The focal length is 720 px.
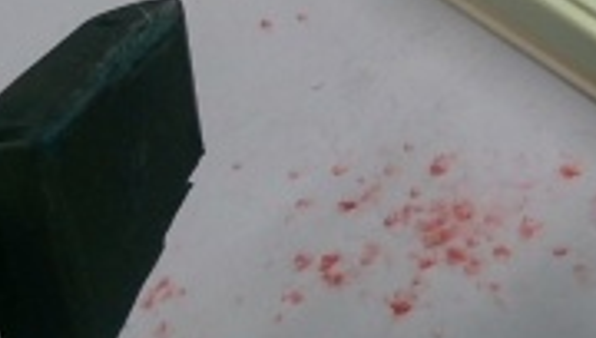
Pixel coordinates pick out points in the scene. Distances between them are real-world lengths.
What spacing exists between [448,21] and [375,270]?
0.079 metres

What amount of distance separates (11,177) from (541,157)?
0.417ft

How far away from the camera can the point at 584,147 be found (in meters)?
0.166

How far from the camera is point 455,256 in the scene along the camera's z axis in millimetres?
163

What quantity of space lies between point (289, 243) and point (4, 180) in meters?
0.111

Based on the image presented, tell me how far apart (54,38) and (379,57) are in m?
0.121

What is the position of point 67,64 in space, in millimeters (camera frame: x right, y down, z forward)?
(-26, -12, 88)

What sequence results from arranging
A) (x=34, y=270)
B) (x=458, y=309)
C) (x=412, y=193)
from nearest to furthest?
1. (x=34, y=270)
2. (x=458, y=309)
3. (x=412, y=193)

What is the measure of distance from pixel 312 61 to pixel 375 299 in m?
0.080

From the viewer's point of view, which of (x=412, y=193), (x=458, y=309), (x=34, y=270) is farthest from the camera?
(x=412, y=193)

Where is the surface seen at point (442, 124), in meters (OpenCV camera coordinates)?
(0.038, -0.012, 0.185)

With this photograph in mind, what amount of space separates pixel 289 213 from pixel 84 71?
10.5 cm

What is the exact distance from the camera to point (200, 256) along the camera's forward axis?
188 mm

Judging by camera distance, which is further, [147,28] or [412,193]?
[412,193]

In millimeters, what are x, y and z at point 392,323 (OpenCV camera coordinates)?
(21, 33, 160)

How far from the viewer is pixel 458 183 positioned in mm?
173

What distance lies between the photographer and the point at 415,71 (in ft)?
0.649

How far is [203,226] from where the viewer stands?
19.3 centimetres

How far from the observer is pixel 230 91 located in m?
0.219

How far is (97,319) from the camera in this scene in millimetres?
83

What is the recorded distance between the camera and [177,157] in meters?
0.100

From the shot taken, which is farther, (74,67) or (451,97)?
(451,97)

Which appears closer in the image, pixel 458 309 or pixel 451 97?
pixel 458 309
